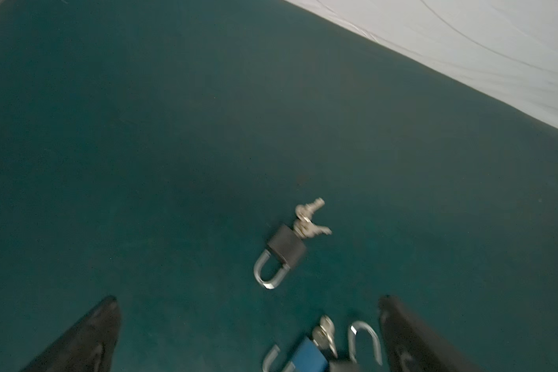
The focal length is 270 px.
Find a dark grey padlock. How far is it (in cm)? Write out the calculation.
Pixel: (287, 246)
Edge pixels: (278, 229), (303, 254)
Size in the image = sqrt((303 - 278)^2 + (254 - 229)^2) = 35 px
Physical size ≈ 3.4 cm
Distance from the camera = focal length * physical size / size in the image = 270 * 3.4 / 35 = 26.2 cm
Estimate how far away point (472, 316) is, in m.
0.30
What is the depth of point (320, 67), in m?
0.41
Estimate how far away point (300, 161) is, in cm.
32.9
